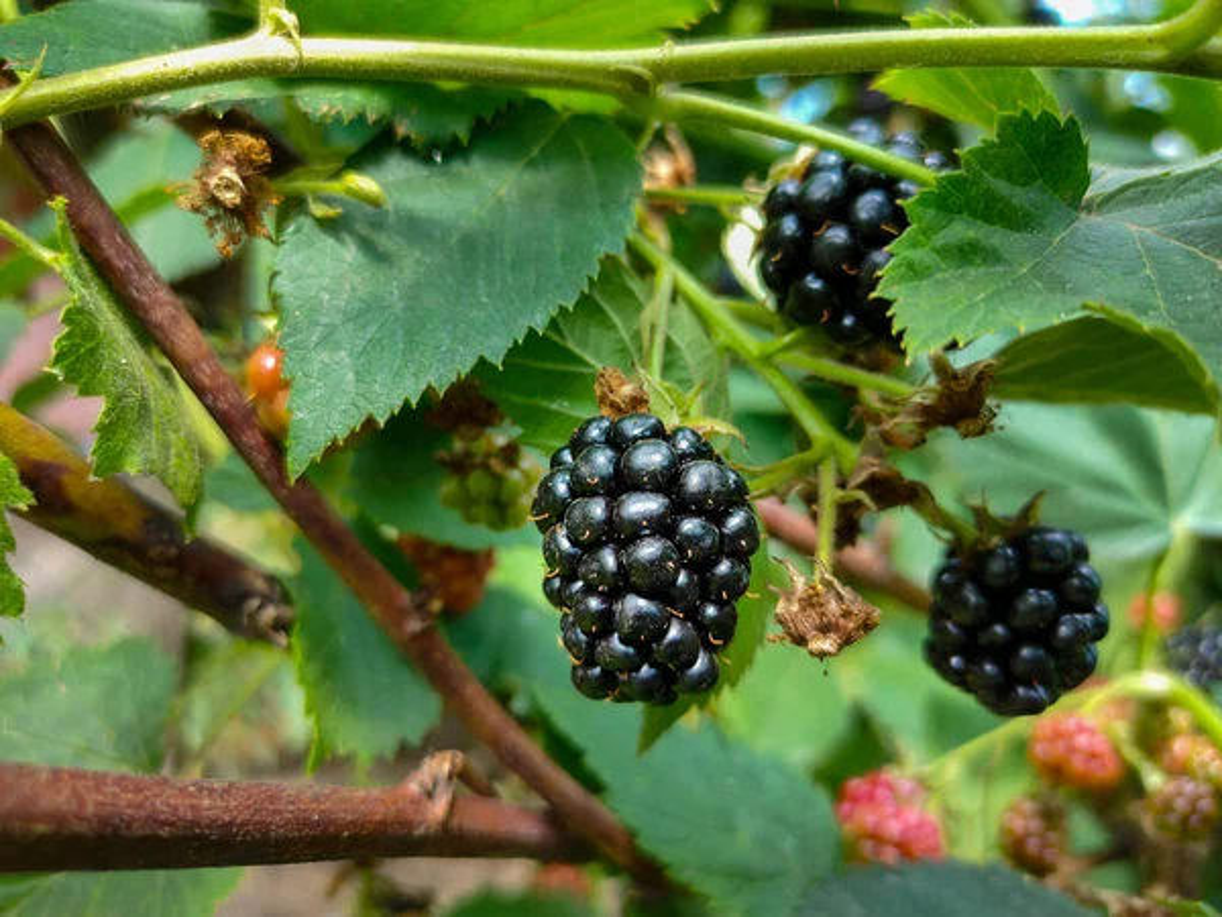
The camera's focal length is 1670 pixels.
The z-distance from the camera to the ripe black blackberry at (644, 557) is 13.3 cm.
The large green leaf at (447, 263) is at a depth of 15.3 cm.
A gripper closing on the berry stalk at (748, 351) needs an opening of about 0.2 cm.
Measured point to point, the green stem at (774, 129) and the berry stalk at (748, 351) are 2.2 cm apart.
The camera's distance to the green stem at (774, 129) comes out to 16.0 cm.
